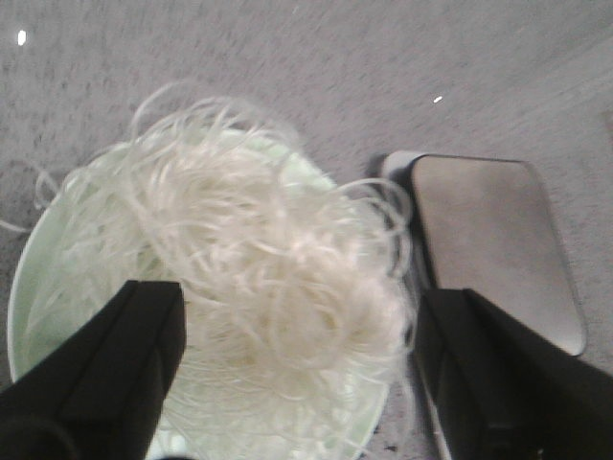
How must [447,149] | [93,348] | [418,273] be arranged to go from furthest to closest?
1. [447,149]
2. [418,273]
3. [93,348]

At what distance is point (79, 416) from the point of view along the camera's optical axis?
68 millimetres

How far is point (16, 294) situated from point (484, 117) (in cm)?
37.0

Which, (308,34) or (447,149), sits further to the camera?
(447,149)

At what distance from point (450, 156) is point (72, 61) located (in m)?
0.229

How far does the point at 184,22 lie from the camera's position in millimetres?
277

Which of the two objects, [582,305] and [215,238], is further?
[582,305]

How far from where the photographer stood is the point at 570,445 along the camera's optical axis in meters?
0.069

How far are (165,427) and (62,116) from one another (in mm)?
149

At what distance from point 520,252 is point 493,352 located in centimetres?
26.0

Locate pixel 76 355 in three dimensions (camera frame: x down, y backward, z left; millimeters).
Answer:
(25, -81, 40)

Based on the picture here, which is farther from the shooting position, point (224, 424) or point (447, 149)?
point (447, 149)

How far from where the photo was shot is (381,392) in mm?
252

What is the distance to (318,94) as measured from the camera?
1.037 ft

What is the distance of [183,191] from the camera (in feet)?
0.777

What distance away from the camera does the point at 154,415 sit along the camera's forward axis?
8.8cm

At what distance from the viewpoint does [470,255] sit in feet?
0.963

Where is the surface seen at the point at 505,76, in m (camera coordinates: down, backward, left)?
(-0.127, -0.452, -0.189)

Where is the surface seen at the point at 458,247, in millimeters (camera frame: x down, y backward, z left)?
(24, -290, -93)

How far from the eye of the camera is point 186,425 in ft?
0.688

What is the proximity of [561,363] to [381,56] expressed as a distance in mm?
322

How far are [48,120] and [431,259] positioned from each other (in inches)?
8.41

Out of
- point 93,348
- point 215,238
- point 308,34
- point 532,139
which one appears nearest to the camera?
point 93,348
